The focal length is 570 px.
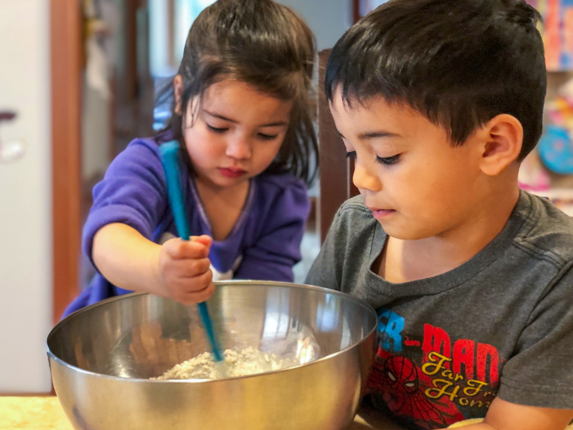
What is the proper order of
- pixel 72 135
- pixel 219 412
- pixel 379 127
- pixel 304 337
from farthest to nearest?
1. pixel 72 135
2. pixel 304 337
3. pixel 379 127
4. pixel 219 412

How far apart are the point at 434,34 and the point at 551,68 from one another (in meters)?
1.45

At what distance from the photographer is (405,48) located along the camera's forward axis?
0.52 meters

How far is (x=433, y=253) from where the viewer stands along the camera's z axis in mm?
640

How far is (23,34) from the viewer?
5.25ft

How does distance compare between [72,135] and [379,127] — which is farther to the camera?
[72,135]

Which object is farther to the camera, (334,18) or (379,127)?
(334,18)

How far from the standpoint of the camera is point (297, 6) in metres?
2.05

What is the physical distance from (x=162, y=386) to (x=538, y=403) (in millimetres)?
350

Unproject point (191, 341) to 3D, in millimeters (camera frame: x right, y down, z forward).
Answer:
(-117, 156, 701)

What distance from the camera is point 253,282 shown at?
0.69m

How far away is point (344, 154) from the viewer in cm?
74

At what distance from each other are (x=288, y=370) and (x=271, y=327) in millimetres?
262

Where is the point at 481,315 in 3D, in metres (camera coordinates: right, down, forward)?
(0.20, 0.10, 0.59)

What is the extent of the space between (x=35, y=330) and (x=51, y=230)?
0.31m

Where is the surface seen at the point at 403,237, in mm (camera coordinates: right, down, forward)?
(119, 23, 581)

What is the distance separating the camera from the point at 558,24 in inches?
68.1

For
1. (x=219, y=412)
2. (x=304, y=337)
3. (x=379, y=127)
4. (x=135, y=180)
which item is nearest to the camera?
(x=219, y=412)

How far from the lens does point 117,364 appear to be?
65cm

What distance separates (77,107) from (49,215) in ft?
1.07

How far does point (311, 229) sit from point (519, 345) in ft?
4.10

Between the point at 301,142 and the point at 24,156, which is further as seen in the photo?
the point at 24,156

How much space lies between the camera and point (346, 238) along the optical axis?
739 mm
